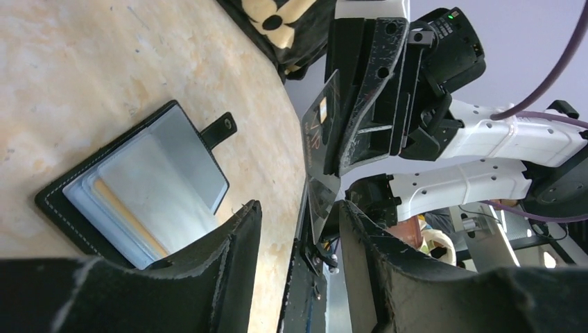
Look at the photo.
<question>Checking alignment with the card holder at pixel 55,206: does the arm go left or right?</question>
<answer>left</answer>
